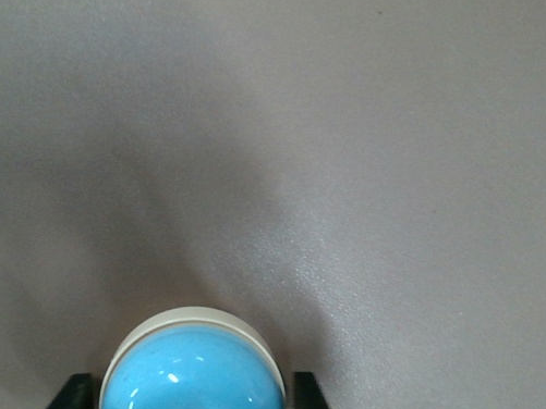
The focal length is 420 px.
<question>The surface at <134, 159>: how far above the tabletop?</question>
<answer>It's 0.0 in up.</answer>
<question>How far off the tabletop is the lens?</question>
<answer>It's 5.8 in up.</answer>
